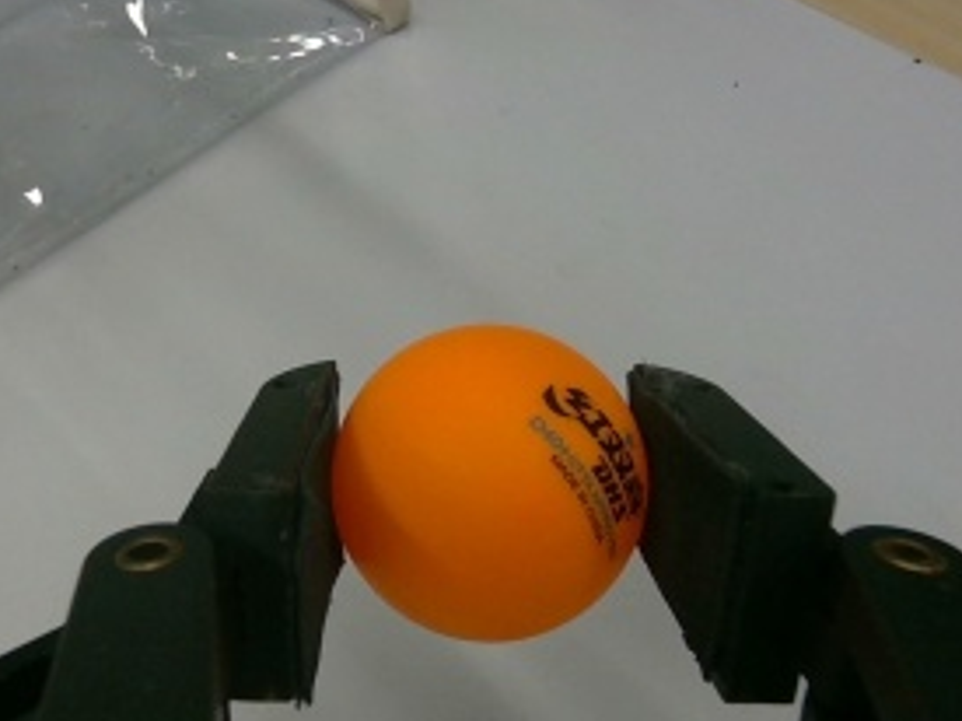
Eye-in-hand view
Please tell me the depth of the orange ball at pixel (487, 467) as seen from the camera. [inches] Roughly 2.8in.
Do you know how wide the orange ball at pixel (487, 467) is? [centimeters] That'd be about 3.3cm.
